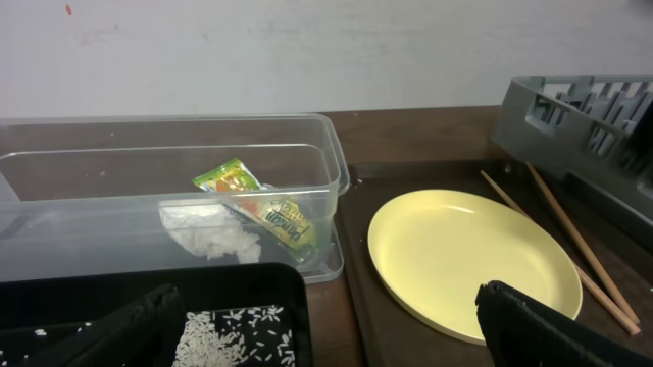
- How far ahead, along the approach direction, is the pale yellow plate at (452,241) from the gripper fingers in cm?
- Approx. 20.7 centimeters.
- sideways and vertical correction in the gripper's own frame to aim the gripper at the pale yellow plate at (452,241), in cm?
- Right 12.6 centimeters, down 12.8 centimeters.
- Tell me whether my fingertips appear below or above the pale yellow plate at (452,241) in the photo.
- Below.
